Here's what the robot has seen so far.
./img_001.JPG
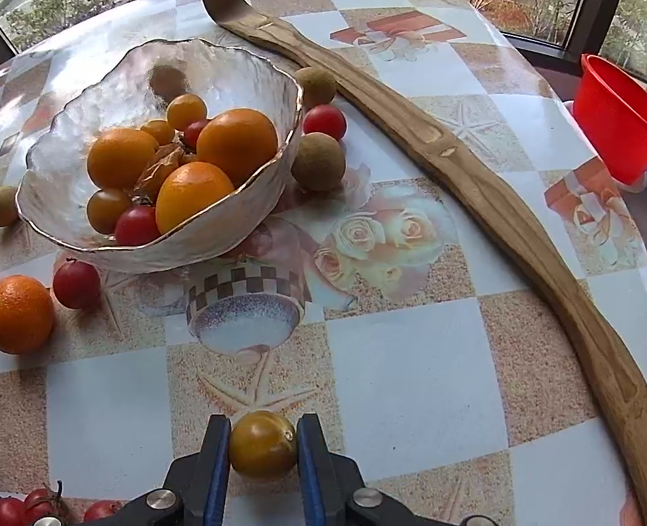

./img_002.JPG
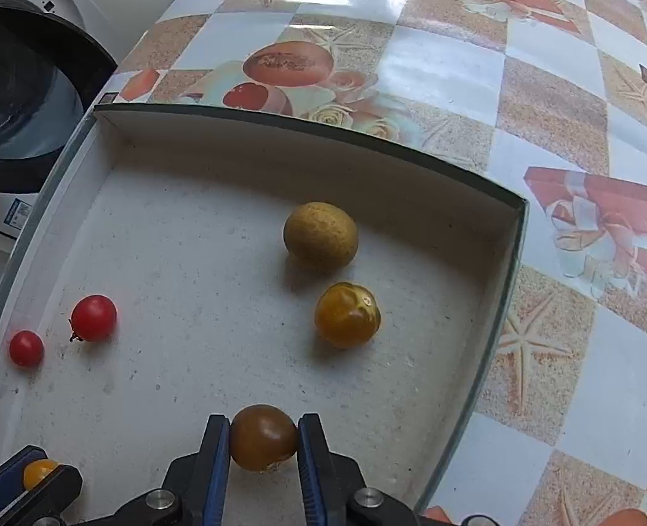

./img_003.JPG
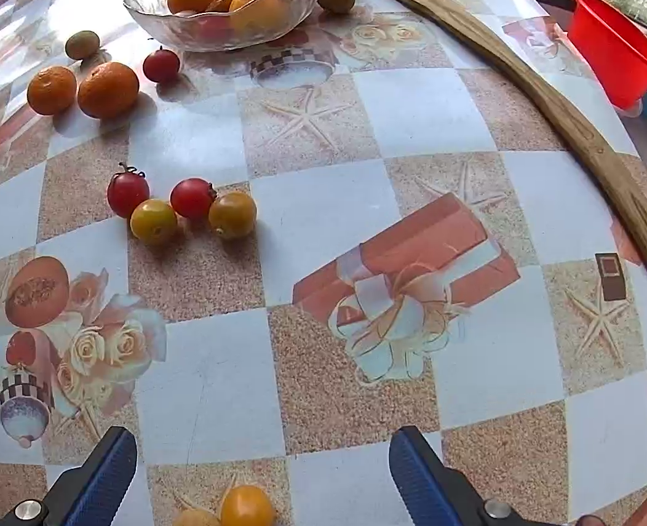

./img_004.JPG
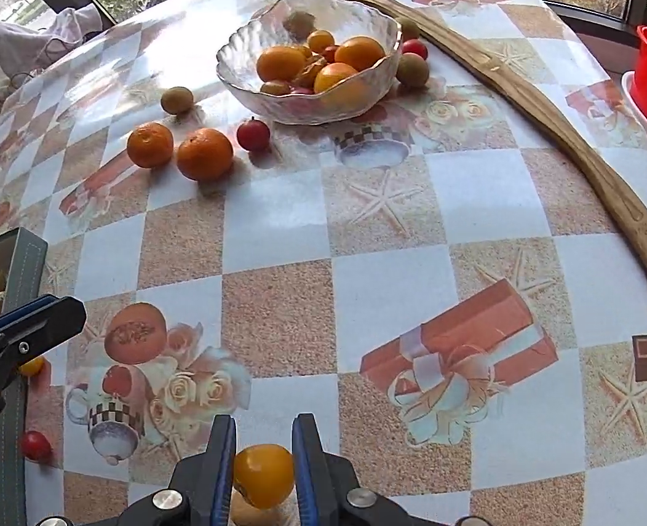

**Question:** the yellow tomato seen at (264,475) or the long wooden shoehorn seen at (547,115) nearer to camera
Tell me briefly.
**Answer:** The nearer one is the yellow tomato.

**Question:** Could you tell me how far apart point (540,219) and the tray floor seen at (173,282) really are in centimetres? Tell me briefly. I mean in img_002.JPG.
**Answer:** About 16.7 cm apart.

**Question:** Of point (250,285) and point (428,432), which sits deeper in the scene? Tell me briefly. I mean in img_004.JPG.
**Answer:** It's point (250,285).

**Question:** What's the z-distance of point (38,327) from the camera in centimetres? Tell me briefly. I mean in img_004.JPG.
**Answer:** Roughly 12.4 cm from the viewpoint.

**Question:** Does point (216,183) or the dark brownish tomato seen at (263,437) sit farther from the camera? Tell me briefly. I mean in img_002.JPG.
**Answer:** Point (216,183) is farther.

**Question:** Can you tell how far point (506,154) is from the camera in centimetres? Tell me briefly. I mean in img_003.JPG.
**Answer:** Somewhere near 18.4 cm.

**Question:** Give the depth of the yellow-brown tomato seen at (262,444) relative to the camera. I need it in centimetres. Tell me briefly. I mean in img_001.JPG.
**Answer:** About 9.6 cm.

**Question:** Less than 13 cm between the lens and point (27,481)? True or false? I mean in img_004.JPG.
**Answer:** False

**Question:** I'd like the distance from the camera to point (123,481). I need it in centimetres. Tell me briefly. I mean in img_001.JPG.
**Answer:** Around 11.7 cm.

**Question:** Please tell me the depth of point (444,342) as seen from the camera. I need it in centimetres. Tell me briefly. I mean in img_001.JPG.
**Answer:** Approximately 14.4 cm.

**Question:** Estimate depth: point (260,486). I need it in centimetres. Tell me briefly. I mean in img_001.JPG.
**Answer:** 11.9 cm from the camera.

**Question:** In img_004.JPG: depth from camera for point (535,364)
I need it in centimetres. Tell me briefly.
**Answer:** 16.7 cm or so.

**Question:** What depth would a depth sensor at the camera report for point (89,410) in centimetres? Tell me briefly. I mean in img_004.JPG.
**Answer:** 20.5 cm or so.

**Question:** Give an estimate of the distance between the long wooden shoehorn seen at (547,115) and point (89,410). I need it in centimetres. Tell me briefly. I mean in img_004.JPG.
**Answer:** About 36.9 cm, straight-line.

